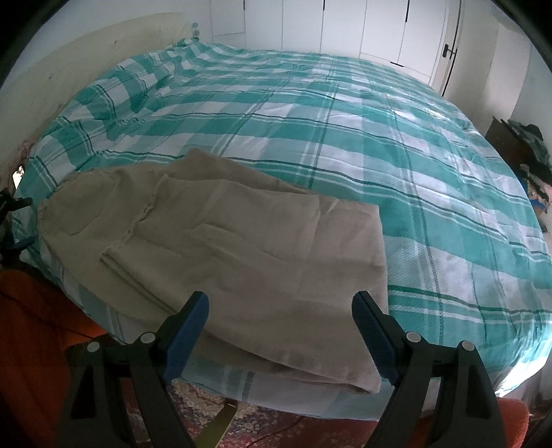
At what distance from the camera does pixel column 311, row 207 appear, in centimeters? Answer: Roughly 23.7 centimetres.
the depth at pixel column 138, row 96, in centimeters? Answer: Roughly 51.6 centimetres.
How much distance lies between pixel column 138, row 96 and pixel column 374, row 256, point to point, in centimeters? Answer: Roughly 87.2 centimetres.
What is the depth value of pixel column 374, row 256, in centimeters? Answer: Roughly 19.7 centimetres.
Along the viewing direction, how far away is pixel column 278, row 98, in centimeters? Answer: Roughly 47.2 centimetres.
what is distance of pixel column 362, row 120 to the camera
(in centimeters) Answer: Roughly 41.2 centimetres.
